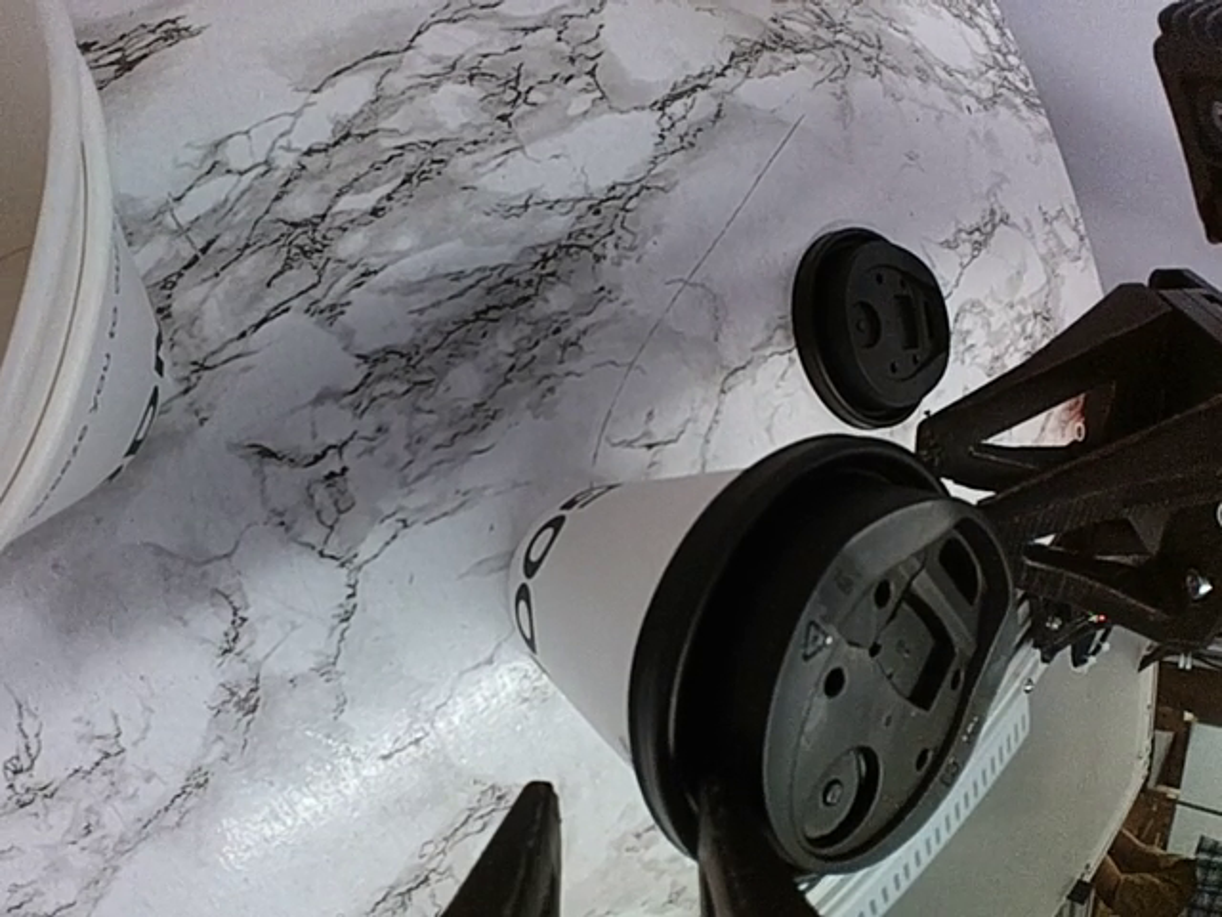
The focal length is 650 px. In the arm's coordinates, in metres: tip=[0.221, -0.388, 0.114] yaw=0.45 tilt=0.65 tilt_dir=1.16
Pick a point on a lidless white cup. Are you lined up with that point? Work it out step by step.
Lidless white cup: pixel (79, 325)
Going straight down, the gripper lands at: (628, 806)
Error right in the picture ≈ -0.070 m
Error up in the picture ≈ 0.071 m
Picture right, in the arm's axes = (cos(yaw), sin(yaw)) = (cos(0.45), sin(0.45)) = (0.900, 0.435)
Picture up, in the arm's axes = (-sin(yaw), cos(yaw)) = (-0.435, 0.900)
Move = error right × picture right + error up × picture up = -0.070 × (0.900, 0.435) + 0.071 × (-0.435, 0.900) = (-0.094, 0.033) m
New position = tip + move = (0.221, -0.388) + (-0.094, 0.033) = (0.127, -0.355) m
Distance to move = √((-0.094)² + 0.033²) = 0.100 m
Lined up (within 0.02 m)? 0.100 ≥ 0.02, so no
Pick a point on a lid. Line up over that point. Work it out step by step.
Lid: pixel (871, 325)
Going straight down, the gripper lands at: (628, 806)
Error right in the picture ≈ 0.169 m
Error up in the picture ≈ 0.107 m
Picture right, in the arm's axes = (cos(yaw), sin(yaw)) = (cos(0.45), sin(0.45)) = (0.900, 0.435)
Picture up, in the arm's axes = (-sin(yaw), cos(yaw)) = (-0.435, 0.900)
Move = error right × picture right + error up × picture up = 0.169 × (0.900, 0.435) + 0.107 × (-0.435, 0.900) = (0.106, 0.170) m
New position = tip + move = (0.221, -0.388) + (0.106, 0.170) = (0.327, -0.218) m
Distance to move = √(0.106² + 0.170²) = 0.200 m
Lined up already (within 0.02 m)? 0.200 ≥ 0.02, so no
